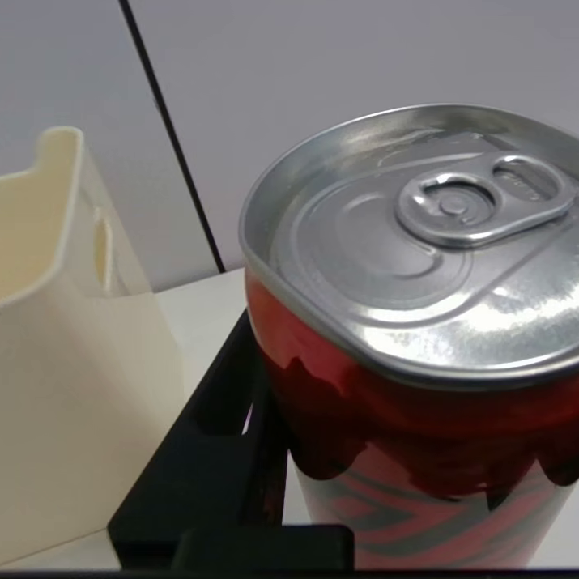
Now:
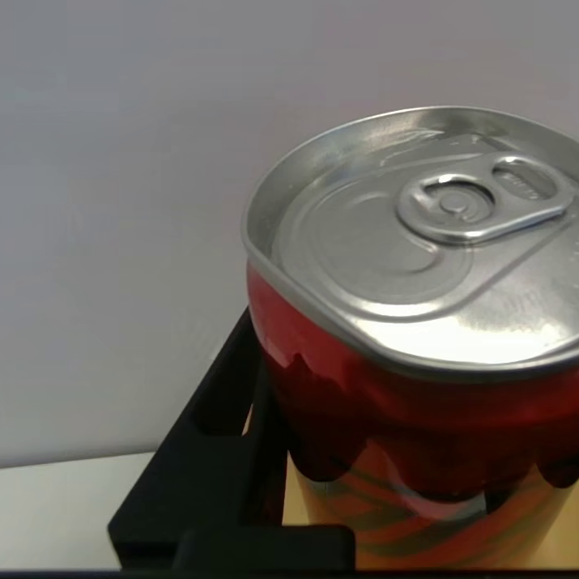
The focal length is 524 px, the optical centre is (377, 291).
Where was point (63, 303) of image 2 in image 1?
out of view
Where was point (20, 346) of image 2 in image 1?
out of view
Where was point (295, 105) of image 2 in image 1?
out of view
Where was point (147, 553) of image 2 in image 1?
on the gripper
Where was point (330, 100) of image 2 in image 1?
out of view
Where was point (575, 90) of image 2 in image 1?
out of view
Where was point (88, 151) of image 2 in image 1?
out of view
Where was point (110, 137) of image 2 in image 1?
out of view
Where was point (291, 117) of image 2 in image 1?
out of view
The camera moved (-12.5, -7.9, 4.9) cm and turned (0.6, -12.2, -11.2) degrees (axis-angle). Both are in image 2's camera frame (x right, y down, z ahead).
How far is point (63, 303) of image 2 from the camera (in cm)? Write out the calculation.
In image 1: out of view, so can't triangulate
Estimated depth ~ 21.2 cm
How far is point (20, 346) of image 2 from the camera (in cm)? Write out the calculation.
In image 1: out of view, so can't triangulate
Estimated depth ~ 22.6 cm
